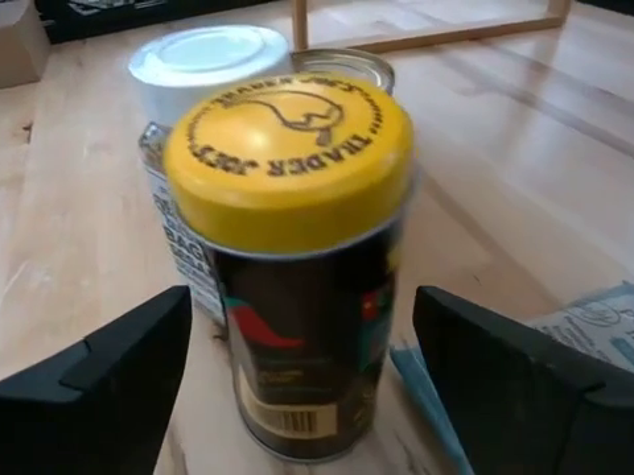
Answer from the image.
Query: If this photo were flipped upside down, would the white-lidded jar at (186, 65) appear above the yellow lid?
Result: no
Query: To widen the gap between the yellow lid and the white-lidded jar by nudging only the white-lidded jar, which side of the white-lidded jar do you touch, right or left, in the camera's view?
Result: right
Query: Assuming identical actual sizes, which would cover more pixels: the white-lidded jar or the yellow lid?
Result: the yellow lid
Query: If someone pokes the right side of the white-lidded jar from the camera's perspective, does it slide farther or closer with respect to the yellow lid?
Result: farther
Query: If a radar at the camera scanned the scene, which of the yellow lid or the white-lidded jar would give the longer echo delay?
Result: the white-lidded jar
